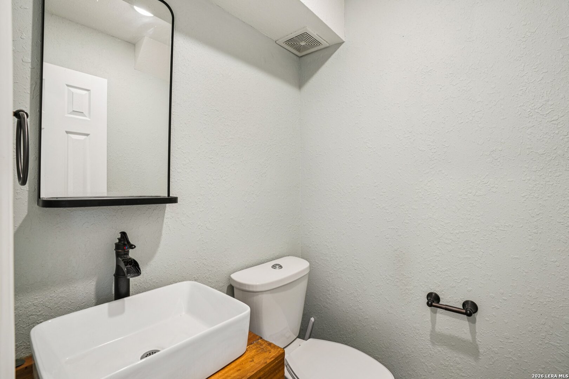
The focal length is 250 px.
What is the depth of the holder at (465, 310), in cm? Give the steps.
Edge pixels: (426, 297), (477, 310)
Real size ≈ 24.9 cm
Apparent size = √((477 - 426)² + (310 - 297)²) = 53 px
Depth = focal length · real size / apparent size = 250 · 24.9 / 53 = 117.5 cm
